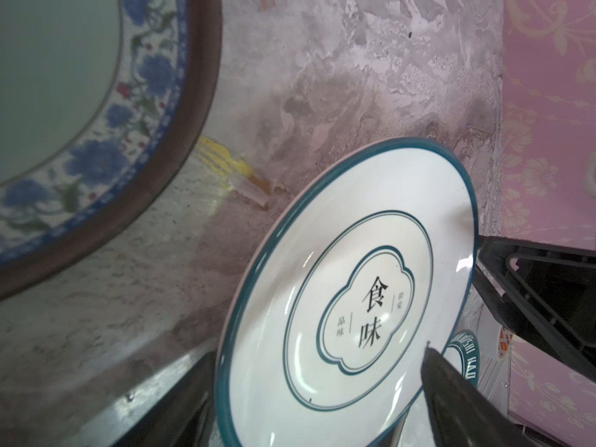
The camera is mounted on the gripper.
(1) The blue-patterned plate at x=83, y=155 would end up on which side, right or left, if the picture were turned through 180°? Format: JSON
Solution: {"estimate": "right"}
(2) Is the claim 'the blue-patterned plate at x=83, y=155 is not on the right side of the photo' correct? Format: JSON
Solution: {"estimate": "yes"}
